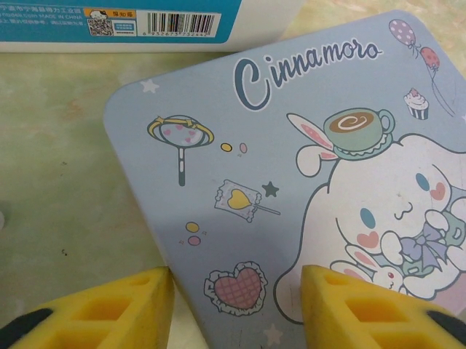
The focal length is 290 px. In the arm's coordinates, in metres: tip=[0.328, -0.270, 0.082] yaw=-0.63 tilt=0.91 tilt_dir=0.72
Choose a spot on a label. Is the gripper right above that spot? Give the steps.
Label: pixel (178, 21)
Spot straight below the gripper: (236, 263)
Gap right in the picture ~ -0.028 m
Gap up in the picture ~ 0.135 m
Picture right, in the arm's axes = (cos(yaw), sin(yaw)) = (cos(-0.63), sin(-0.63)) = (0.808, -0.589)
Picture up, in the arm's axes = (-sin(yaw), cos(yaw)) = (0.589, 0.808)
Move = gap right * picture right + gap up * picture up = -0.028 * (0.808, -0.589) + 0.135 * (0.589, 0.808) = (0.057, 0.126) m
New position = tip + move = (0.328, -0.270) + (0.057, 0.126) = (0.385, -0.144) m
Distance to move = sqrt(0.057**2 + 0.126**2) = 0.138 m
Lined up (within 0.02 m)? 0.138 >= 0.02, so no
